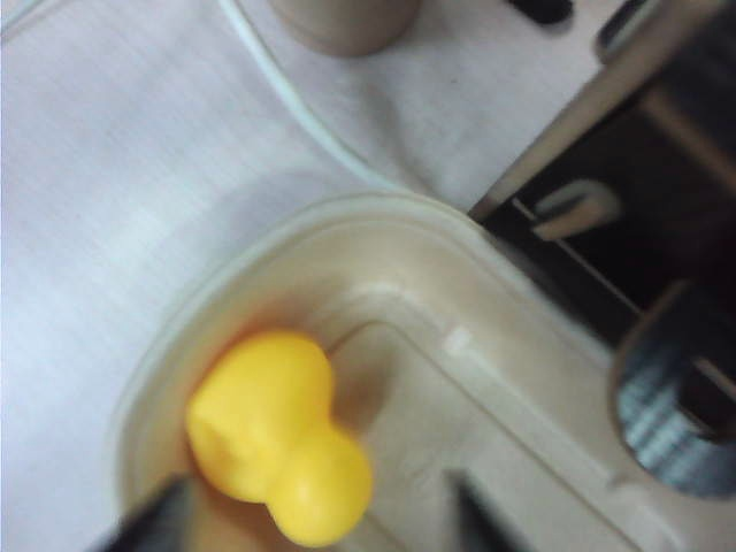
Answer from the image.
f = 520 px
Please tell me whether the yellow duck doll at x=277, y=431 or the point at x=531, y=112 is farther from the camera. point at x=531, y=112
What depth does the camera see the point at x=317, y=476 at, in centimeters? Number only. 12.7
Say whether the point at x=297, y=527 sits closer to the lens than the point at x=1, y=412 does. yep
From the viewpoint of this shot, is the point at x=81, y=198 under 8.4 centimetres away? nope
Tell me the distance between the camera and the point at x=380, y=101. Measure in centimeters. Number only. 17.6
